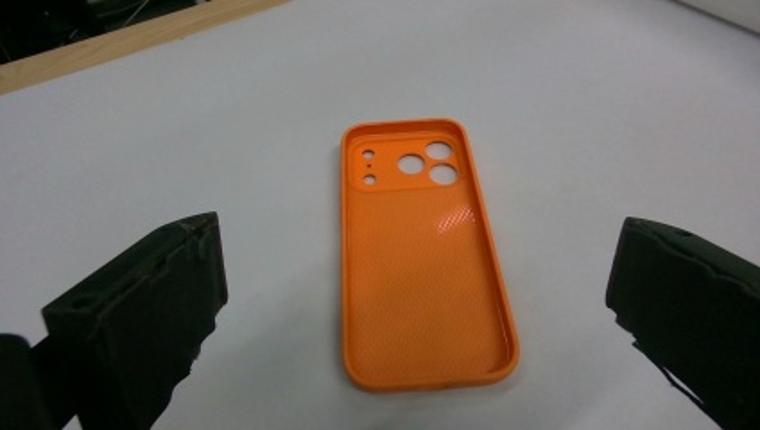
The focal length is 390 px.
Ignore everything else; how wide is the orange phone case at (429, 326)? Roughly is fine.
=> about 0.08 metres
How far is the orange phone case at (429, 326) from me, looking through this camera? Roughly is fine.
=> about 0.18 metres
